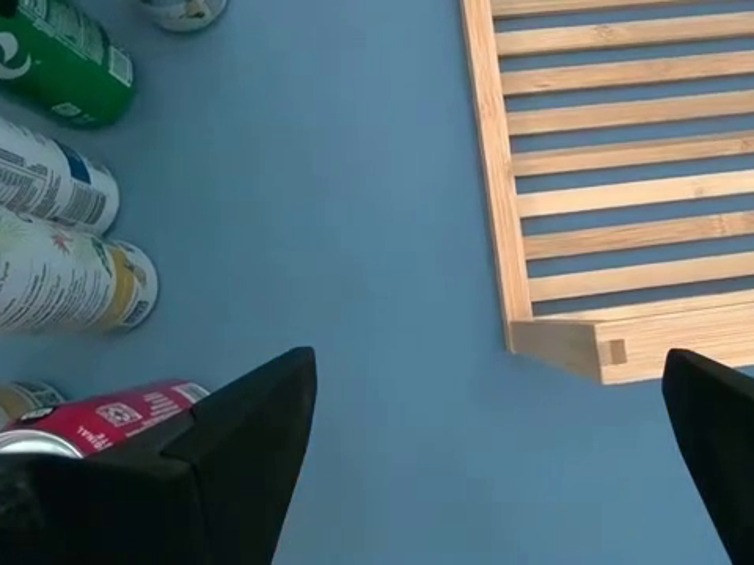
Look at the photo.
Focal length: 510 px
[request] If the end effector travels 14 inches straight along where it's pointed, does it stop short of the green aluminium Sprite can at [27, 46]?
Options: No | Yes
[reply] No
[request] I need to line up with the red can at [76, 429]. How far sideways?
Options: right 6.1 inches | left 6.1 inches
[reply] left 6.1 inches
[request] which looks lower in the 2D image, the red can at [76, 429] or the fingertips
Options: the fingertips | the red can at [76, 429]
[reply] the red can at [76, 429]
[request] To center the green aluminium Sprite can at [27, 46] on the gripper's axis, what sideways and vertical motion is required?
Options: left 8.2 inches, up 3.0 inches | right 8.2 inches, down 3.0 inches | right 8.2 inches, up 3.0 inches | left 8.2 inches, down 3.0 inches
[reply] left 8.2 inches, up 3.0 inches
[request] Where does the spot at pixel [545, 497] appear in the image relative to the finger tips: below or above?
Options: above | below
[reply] below
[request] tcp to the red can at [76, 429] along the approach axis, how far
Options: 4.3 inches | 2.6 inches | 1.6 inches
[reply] 2.6 inches
